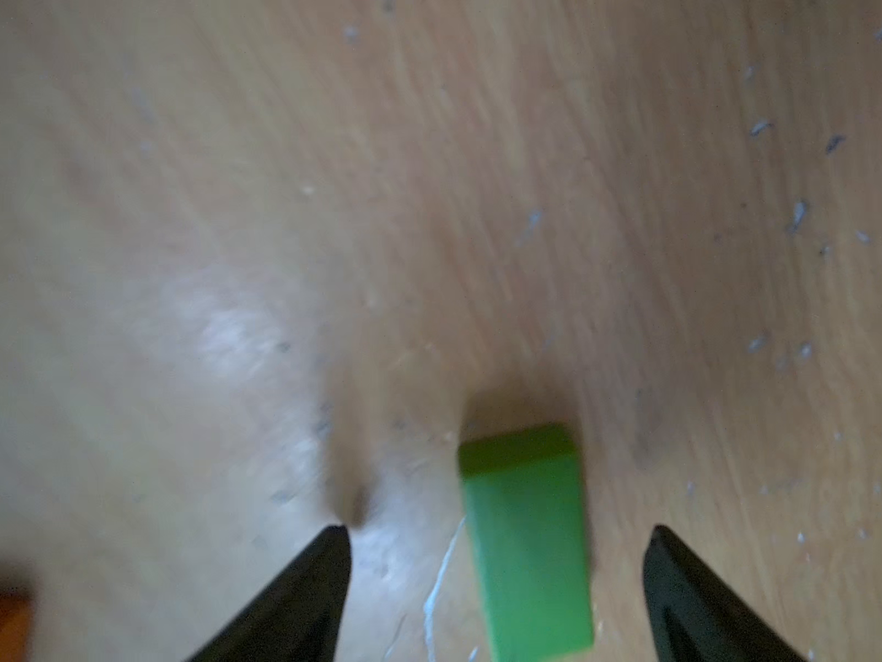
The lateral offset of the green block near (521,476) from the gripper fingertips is 0.008 metres to the right.
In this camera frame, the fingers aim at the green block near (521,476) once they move up.
